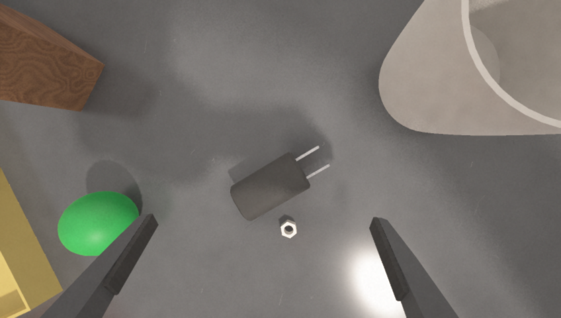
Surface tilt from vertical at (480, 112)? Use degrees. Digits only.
1

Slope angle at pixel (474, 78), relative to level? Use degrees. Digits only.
90

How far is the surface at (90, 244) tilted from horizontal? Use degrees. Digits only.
35

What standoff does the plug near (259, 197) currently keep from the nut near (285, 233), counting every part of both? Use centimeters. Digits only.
1.4

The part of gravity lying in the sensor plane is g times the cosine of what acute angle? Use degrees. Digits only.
83

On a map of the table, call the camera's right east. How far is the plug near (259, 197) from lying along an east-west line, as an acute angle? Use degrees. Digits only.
31

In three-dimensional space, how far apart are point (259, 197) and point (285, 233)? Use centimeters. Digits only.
3.4

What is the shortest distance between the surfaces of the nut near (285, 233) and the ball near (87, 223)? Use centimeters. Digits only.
9.6

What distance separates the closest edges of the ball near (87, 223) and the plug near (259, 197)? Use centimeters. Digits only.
6.6

